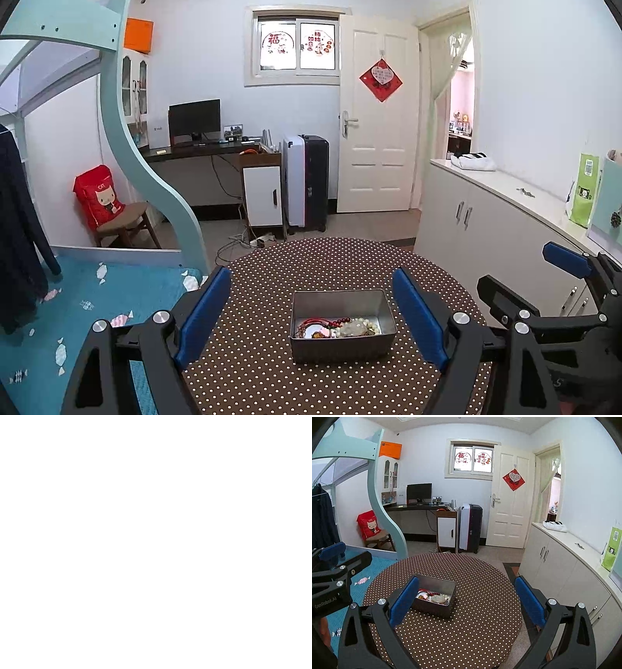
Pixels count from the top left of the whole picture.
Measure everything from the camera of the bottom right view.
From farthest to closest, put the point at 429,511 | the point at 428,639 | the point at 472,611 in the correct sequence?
the point at 429,511 > the point at 472,611 > the point at 428,639

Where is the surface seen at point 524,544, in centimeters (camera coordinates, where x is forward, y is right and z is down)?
(234.3, 121.7, 1.8)

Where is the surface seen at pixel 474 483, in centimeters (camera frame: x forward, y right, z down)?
(200.3, 14.7, -111.1)

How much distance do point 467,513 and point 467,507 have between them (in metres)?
0.081

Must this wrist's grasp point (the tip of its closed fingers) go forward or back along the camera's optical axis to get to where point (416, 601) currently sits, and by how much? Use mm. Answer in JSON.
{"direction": "forward", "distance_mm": 143}

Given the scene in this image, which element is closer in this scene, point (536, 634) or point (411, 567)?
point (411, 567)

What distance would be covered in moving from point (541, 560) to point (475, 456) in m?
2.153

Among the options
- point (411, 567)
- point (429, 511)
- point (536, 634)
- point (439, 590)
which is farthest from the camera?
point (429, 511)

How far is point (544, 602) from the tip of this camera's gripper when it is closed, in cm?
8.5

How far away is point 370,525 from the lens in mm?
1399

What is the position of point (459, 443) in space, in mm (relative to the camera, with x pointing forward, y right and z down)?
(1722, -146, -1951)

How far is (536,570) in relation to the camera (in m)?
1.052

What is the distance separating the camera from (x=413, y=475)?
1878mm

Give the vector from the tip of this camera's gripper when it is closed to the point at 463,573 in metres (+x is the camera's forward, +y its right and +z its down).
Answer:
(0.355, -0.016, 0.089)

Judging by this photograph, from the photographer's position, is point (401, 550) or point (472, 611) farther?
point (401, 550)

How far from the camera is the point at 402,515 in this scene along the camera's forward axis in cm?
225.4

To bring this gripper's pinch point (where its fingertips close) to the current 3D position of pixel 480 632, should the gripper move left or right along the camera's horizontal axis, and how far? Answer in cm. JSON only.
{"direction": "right", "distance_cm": 3.6}

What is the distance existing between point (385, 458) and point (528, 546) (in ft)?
8.558

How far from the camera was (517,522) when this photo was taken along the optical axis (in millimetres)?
2173

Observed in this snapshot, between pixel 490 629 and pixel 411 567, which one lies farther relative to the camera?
pixel 411 567

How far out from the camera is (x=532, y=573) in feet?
3.664

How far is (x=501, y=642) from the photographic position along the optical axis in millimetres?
215

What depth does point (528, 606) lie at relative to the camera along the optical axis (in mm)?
80

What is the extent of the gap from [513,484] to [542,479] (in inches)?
25.91

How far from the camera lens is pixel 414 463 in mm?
1775

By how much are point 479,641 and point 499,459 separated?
7.790ft

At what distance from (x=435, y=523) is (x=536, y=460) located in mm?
2449
